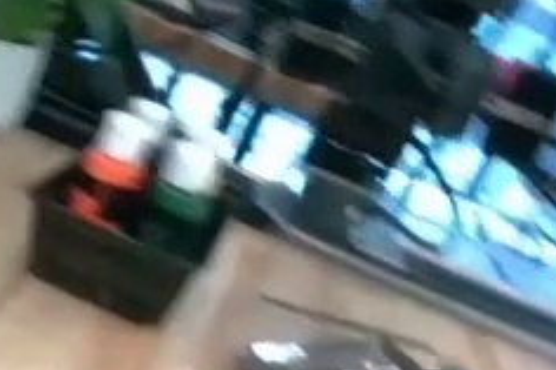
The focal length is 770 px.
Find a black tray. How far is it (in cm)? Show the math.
Location: (114, 269)
Edge pixels: (34, 226), (197, 270)
Size in the image = sqrt((197 - 34)^2 + (270 - 226)^2) = 169 px
Physical size ≈ 9.7 cm
Depth = focal length * physical size / size in the image = 770 * 9.7 / 169 = 44.2 cm
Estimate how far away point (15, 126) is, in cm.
67.8
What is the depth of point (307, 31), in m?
0.50
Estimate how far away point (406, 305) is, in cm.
67.4
